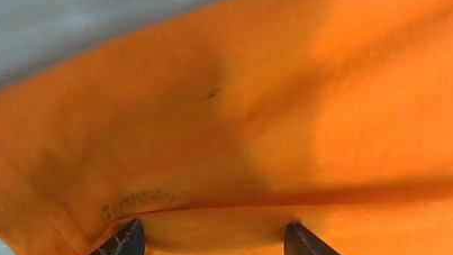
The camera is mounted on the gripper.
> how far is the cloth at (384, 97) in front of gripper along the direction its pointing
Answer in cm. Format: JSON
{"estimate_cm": 2.8}
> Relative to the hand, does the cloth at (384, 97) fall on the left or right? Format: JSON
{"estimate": "right"}
